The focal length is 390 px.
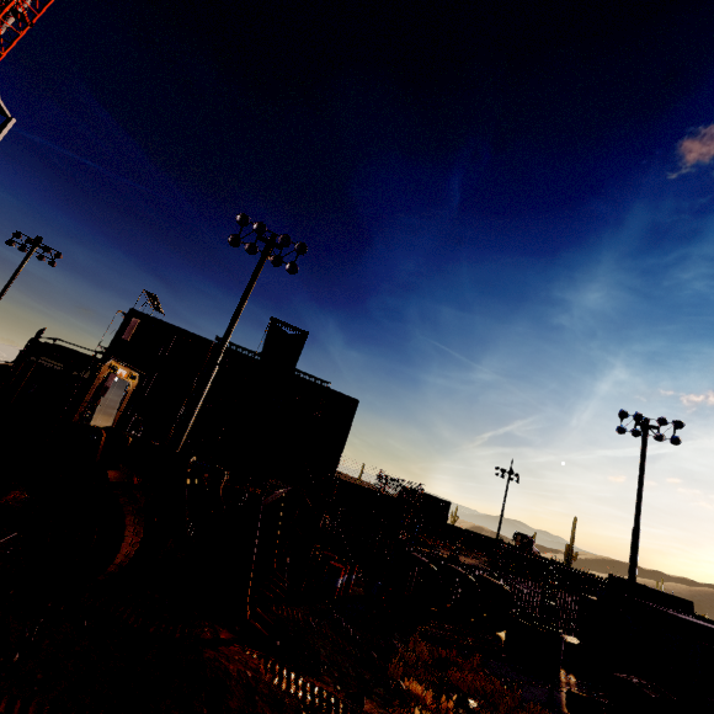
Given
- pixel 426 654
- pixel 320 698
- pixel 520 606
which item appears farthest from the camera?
pixel 520 606

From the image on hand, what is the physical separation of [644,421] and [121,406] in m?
24.2

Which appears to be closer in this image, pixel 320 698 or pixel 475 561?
pixel 320 698

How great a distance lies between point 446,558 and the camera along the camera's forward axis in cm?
3606

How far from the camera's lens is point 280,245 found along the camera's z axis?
15458mm

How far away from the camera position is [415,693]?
775 centimetres

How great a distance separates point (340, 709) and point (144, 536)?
6.07 metres

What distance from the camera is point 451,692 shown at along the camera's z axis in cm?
888

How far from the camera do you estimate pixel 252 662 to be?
680cm

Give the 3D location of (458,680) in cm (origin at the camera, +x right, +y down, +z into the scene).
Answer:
(241, 767, 950)

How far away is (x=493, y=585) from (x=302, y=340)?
28940 millimetres

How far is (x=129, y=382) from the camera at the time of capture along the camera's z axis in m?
10.4

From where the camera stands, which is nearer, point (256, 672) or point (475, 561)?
point (256, 672)

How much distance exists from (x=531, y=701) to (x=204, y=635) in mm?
8212

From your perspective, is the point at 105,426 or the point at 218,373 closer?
the point at 105,426

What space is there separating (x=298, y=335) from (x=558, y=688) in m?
33.1

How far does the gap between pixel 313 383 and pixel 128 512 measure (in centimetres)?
3387

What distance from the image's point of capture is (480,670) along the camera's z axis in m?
10.8

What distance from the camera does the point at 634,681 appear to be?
11.1 metres

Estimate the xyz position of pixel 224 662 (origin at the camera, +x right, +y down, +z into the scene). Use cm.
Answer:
(-212, 487, 643)

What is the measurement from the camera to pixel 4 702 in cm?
459

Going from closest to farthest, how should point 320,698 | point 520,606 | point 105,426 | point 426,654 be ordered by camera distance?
point 320,698
point 105,426
point 426,654
point 520,606

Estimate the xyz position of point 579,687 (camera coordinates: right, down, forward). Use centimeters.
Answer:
(676, 1003, 1211)
